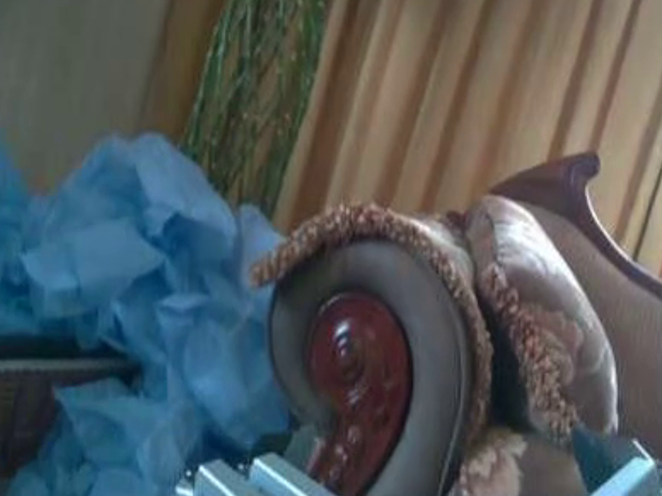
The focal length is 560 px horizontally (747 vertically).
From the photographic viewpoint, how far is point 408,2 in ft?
6.968

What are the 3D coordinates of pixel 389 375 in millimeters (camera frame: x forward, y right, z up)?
(757, 83, -131)

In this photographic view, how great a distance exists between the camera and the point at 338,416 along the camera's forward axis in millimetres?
772

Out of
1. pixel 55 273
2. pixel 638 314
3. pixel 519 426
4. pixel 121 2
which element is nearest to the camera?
pixel 519 426

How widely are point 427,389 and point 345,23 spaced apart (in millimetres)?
1652

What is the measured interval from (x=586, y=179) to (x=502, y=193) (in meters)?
0.241

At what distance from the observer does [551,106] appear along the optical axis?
6.486 ft

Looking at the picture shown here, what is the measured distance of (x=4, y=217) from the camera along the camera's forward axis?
48.87 inches

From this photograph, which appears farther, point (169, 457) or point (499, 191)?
point (499, 191)

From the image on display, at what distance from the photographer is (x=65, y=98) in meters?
2.003

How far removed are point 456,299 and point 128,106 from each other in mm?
1772

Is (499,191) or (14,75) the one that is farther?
(14,75)

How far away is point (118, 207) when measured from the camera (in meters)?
1.207

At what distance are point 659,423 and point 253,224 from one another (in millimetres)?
1070

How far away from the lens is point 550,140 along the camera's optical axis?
6.419 ft

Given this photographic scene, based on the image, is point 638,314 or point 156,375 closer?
point 156,375

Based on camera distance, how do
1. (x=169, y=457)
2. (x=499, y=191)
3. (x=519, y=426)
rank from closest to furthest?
1. (x=519, y=426)
2. (x=169, y=457)
3. (x=499, y=191)

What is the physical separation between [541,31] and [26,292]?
69.43 inches

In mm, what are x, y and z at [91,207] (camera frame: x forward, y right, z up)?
(1185, -466, 61)

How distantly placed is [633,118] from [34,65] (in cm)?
203.8

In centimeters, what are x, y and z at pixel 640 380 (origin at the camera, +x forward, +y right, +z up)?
(132.9, 80.3, -25.9)

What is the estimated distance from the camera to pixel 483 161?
2021 millimetres

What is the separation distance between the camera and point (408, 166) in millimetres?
2130
